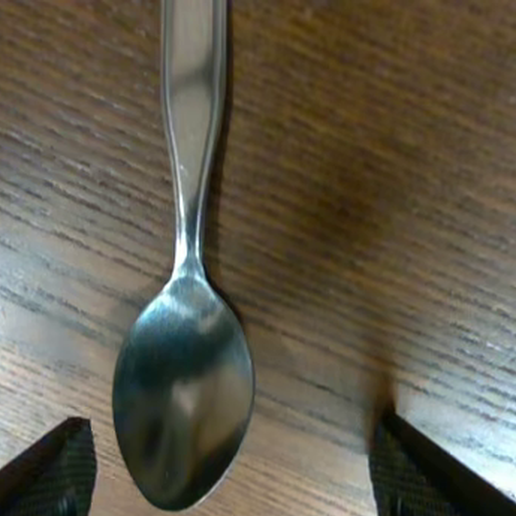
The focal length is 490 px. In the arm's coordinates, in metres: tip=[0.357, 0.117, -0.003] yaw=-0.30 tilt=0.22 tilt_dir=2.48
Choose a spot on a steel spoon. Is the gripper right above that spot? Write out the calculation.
Steel spoon: at (183, 386)
Spot straight below the gripper: (231, 442)
Error right in the image ≈ -0.009 m
Error up in the image ≈ 0.012 m
Image right, in the arm's axes = (cos(yaw), sin(yaw)) = (cos(-0.30), sin(-0.30)) = (0.955, -0.296)
Image up, in the arm's axes = (-sin(yaw), cos(yaw)) = (0.296, 0.955)
Move = error right × image right + error up × image up = -0.009 × (0.955, -0.296) + 0.012 × (0.296, 0.955) = (-0.005, 0.014) m
New position = tip + move = (0.357, 0.117) + (-0.005, 0.014) = (0.352, 0.131) m
Length of the move = √((-0.005)² + 0.014²) = 0.015 m
Lined up (within 0.02 m)? 0.015 < 0.02, so yes
